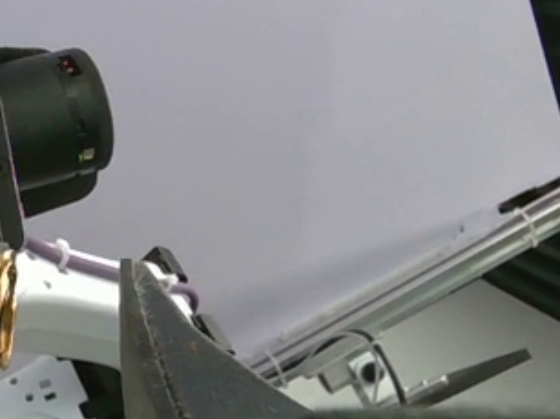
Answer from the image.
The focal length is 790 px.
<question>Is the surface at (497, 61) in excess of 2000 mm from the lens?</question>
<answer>No</answer>
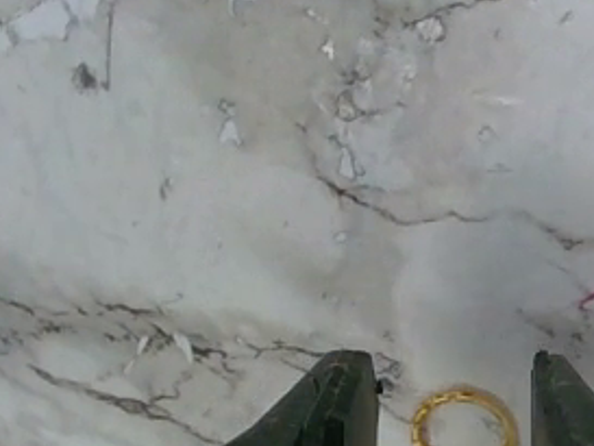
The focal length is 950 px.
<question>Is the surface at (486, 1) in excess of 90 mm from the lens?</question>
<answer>Yes</answer>
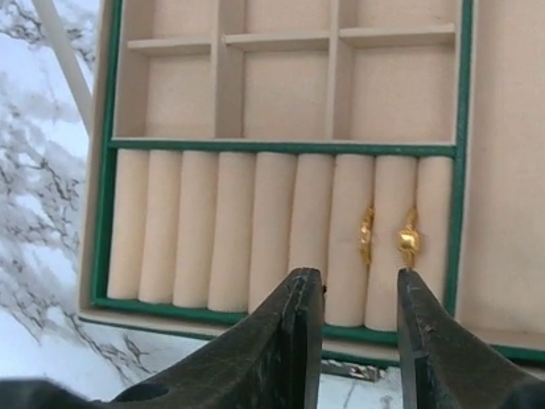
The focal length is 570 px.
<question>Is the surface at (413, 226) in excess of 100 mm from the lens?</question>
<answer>Yes</answer>
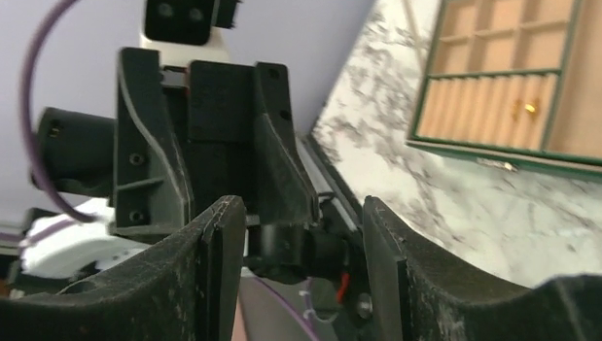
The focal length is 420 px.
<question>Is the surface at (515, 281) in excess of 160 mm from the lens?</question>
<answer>Yes</answer>
